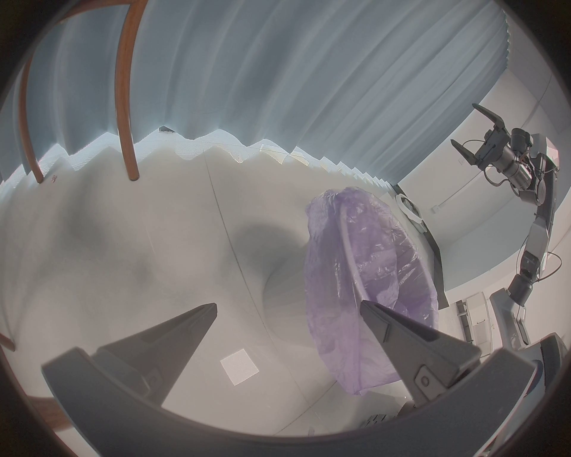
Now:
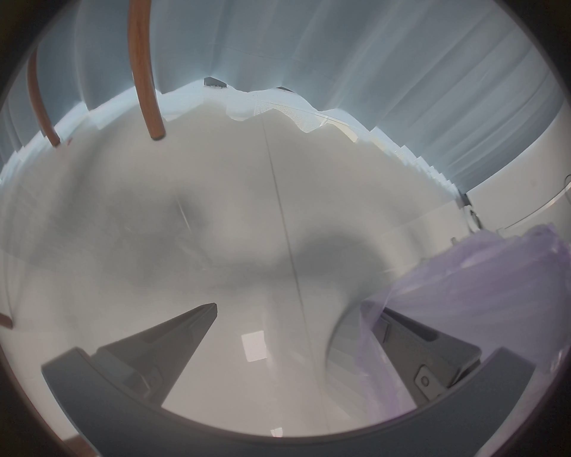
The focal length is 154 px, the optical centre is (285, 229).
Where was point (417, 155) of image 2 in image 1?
[336, 163]
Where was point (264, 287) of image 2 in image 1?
[216, 262]
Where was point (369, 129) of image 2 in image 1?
[289, 151]
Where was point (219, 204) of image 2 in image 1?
[184, 219]
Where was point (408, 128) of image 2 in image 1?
[323, 143]
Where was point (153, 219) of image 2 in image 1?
[145, 231]
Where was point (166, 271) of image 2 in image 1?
[158, 259]
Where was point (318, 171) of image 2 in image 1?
[246, 190]
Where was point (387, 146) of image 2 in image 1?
[308, 160]
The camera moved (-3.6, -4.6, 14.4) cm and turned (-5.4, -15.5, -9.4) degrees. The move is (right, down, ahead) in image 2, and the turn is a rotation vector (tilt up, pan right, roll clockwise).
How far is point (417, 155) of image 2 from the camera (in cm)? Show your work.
Same point in image 1: (336, 163)
Lens distortion: too large to triangulate
Estimated depth ≈ 52.8 cm
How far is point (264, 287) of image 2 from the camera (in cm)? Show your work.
Same point in image 1: (216, 262)
Lens distortion: small
Corrected for the turn = (216, 262) rotated by (5.4, 15.5, 9.4) degrees = (259, 238)
Shift in y = 238 - 287 = -49 px
Pixels from centre = 238 - 229 = 9 px
Depth = (focal length · move down - pixels from centre · move ahead) / shift = (154 · (-4.6) - 9 · 14.4) / (-49) = (-708.4 - 129.6) / (-49) = -838 / (-49) = 17.1 cm
